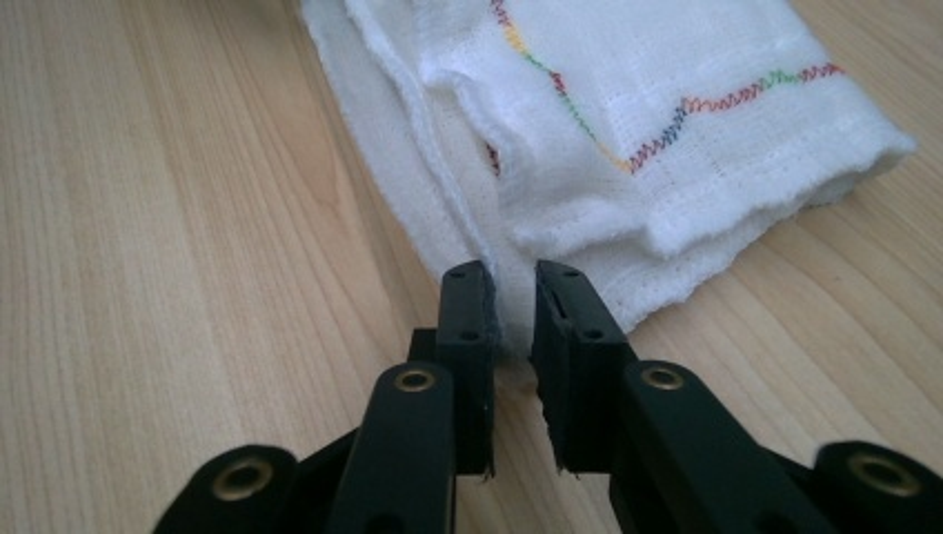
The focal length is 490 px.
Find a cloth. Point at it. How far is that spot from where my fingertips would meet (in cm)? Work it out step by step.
Where the fingertips would meet: at (508, 295), depth ≈ 11.2 cm
Cloth: at (670, 83), depth ≈ 11.7 cm
Forward = object depth - fingertip depth = 11.7 - 11.2 = 0.5 cm
Right of the fingertips ≈ 4.0 cm
Down from the fingertips ≈ -5.1 cm
Distance = sqrt(forward^2 + right^2 + down^2) = sqrt(0.5^2 + 4.0^2 + (-5.1)^2) = 6.5 cm
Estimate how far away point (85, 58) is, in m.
0.159
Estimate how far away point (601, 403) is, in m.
0.072
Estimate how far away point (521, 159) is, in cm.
8.8
